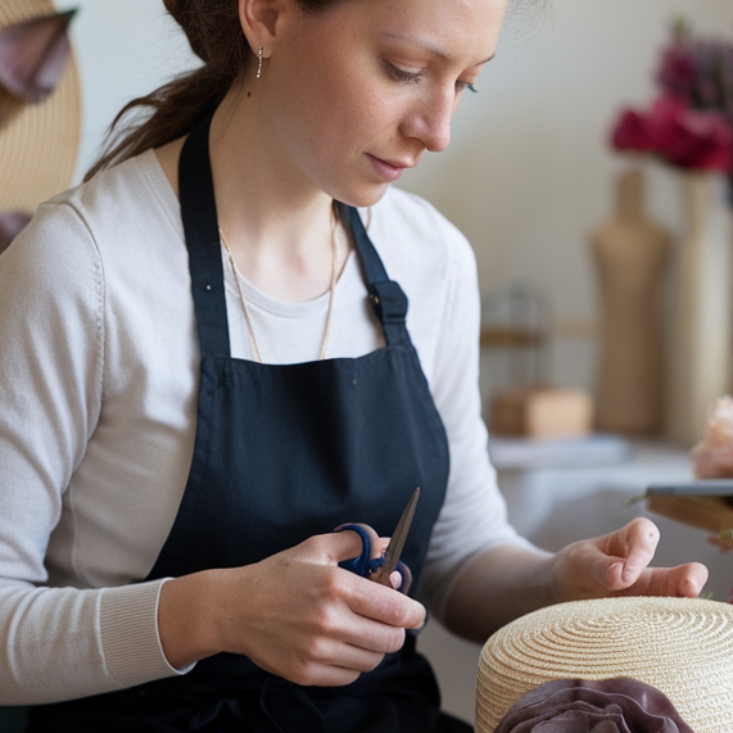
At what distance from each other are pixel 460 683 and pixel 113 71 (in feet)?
3.44

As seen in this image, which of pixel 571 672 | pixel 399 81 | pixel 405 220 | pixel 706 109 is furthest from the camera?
pixel 706 109

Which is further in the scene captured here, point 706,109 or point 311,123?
point 706,109

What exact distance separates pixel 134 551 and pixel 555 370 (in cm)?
152

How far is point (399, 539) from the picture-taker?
93 cm

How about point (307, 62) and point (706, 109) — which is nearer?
point (307, 62)

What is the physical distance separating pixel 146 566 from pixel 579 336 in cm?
154

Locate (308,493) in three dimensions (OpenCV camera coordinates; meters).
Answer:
(-0.04, 0.10, 1.08)

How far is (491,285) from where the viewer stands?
2433 millimetres

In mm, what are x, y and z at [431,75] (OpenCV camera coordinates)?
(47, -210, 1020)

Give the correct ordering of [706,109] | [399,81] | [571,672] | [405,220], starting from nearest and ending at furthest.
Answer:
[571,672] → [399,81] → [405,220] → [706,109]

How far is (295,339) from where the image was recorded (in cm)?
113

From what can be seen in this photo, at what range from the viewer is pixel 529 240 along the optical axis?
244cm

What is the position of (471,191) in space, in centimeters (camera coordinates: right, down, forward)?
(18, -30, 239)

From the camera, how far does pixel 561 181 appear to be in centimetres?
244

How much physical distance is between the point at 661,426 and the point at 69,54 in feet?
3.88

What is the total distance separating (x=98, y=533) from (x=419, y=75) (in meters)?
0.42

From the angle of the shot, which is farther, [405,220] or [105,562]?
[405,220]

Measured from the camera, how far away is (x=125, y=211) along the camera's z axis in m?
1.08

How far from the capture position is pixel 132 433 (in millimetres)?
1054

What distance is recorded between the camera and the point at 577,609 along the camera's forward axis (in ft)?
3.08

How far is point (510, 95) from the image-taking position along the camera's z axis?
2392mm

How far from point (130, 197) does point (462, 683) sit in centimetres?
90
